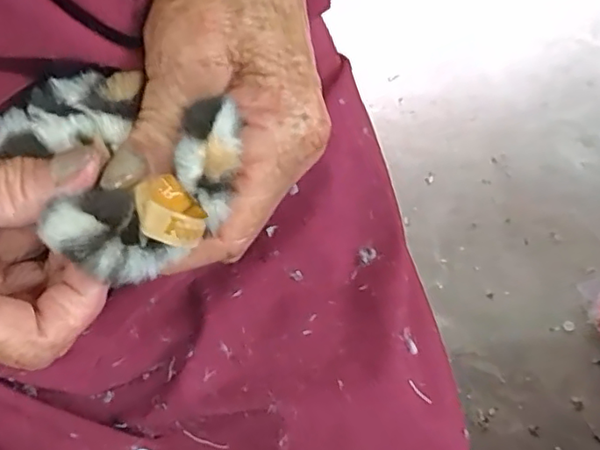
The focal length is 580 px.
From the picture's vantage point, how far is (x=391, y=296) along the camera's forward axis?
270mm

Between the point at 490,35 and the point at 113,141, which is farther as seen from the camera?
the point at 490,35

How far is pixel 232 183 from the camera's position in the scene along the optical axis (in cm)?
18.5

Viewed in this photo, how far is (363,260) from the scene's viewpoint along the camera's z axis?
28.1cm

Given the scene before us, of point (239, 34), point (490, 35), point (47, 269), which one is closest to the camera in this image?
point (239, 34)

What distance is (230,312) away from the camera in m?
0.257

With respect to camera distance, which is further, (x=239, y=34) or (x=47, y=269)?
(x=47, y=269)

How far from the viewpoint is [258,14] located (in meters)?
0.182

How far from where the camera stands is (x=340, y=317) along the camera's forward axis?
265mm

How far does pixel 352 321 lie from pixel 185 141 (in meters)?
0.125

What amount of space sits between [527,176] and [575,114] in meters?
0.198

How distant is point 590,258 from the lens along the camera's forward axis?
43.38 inches

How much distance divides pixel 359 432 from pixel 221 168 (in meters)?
0.126

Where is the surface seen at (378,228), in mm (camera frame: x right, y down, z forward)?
(36, 3, 288)

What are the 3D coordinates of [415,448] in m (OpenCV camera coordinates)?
(0.045, 0.091, 0.237)

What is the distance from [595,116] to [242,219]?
129.9cm

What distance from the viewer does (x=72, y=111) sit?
0.189 metres

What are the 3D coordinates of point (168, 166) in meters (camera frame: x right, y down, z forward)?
(-0.045, -0.019, 0.192)

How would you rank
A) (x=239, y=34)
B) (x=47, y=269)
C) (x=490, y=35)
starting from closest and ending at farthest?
1. (x=239, y=34)
2. (x=47, y=269)
3. (x=490, y=35)

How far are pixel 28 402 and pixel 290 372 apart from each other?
0.119 metres

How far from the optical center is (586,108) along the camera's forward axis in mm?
1316

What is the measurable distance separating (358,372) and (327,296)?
0.040m
